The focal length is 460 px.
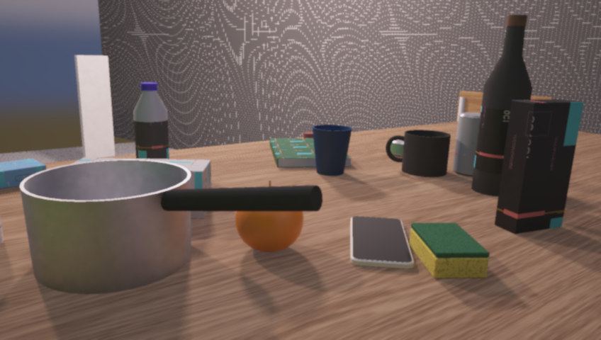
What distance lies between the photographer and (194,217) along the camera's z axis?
0.655 metres

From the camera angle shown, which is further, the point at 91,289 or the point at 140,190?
the point at 140,190

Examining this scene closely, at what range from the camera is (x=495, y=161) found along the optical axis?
78.9 centimetres

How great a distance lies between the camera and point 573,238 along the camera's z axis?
62.3 centimetres

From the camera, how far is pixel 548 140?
2.009 feet

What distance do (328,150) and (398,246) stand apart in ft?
1.169

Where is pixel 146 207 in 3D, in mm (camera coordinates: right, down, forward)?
(-149, 37, 448)

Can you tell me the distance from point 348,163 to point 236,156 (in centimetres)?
25.8

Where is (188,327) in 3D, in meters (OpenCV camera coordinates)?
(-0.097, 0.136, 0.399)

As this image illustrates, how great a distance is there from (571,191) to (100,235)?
796 mm

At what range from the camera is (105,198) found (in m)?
0.584

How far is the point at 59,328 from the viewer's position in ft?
1.288

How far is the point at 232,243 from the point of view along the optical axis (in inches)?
22.67

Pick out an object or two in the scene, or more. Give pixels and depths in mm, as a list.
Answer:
- phone (380, 243): 568 mm
- bottle (151, 125): 851 mm
- mug (422, 152): 908 mm
- pot (130, 225): 443 mm

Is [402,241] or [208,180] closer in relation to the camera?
[402,241]

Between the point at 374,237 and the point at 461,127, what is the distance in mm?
443

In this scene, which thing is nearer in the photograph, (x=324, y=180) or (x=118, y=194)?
(x=118, y=194)

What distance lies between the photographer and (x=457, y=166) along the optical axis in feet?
3.090
